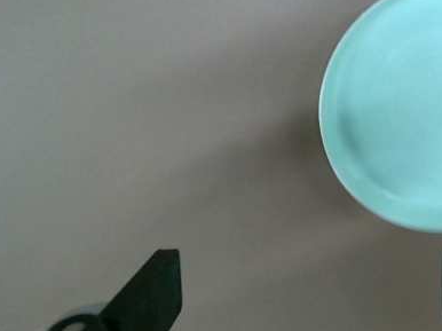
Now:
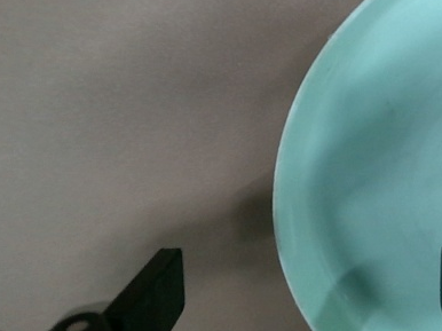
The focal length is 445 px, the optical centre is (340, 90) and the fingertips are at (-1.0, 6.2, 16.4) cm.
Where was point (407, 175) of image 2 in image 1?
[387, 91]
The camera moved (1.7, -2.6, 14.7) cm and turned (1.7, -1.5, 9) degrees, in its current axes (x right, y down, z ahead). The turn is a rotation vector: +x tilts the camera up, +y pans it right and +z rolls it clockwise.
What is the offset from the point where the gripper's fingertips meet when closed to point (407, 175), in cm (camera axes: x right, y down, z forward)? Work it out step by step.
Match in image 1: (387, 91)
Lens distortion: small
With the camera's turn undone = (387, 91) rotated by (-1.7, 1.5, -9) degrees = (399, 96)
Shift in y = 96 - 175 = -79 px
Pixels from centre = 96 - 90 = 6 px
Depth = (focal length * move down - pixels from centre * move ahead) / shift = (445 * (-2.6) - 6 * 14.7) / (-79) = (-1157 - 88.2) / (-79) = -1245.2 / (-79) = 15.8 cm
Right of the camera = (x - centre x) * depth / focal length = (407 - 340) * 15.8 / 445 = 2.4 cm
Down from the camera = (y - centre y) * depth / focal length = (175 - 90) * 15.8 / 445 = 3.0 cm
Offset = (right, down, depth) - fingertips = (2.4, 3.0, 15.8) - (-1.0, 6.2, 16.4) = (3.4, -3.2, -0.6) cm
Would closing now pinch that exact spot? no
